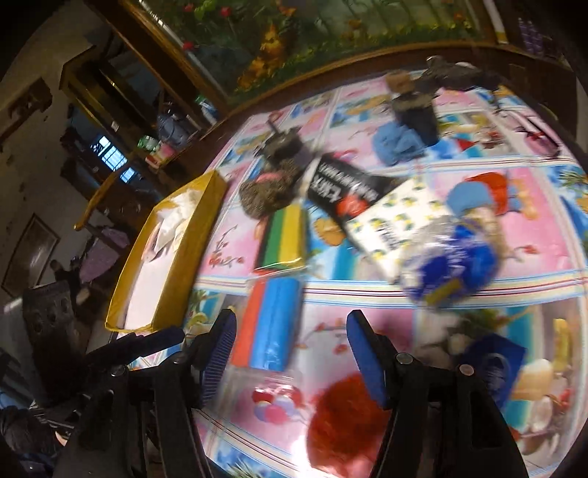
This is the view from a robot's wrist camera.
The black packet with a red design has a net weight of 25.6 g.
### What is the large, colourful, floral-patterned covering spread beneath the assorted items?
A tablecloth

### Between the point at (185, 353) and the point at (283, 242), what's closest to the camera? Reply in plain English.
The closer one is the point at (185, 353).

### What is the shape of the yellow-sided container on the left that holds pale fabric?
Rectangular, open-topped

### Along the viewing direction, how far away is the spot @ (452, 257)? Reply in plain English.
It's 10.9 centimetres away.

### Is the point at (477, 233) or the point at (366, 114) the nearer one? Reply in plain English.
The point at (477, 233), by the look of it.

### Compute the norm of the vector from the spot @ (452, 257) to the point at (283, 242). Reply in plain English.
They're about 15.2 centimetres apart.

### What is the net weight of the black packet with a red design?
25.6 g

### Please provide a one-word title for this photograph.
Clutter

